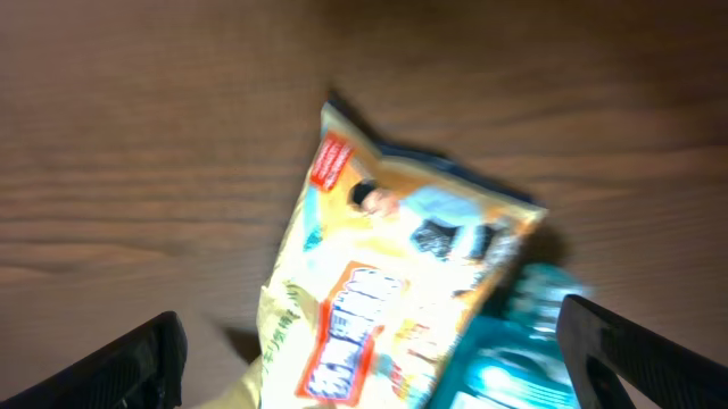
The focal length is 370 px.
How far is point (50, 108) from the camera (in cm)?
22.6
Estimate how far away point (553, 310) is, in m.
0.201
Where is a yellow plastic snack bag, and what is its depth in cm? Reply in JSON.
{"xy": [405, 234], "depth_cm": 18.7}
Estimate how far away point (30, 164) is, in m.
0.232
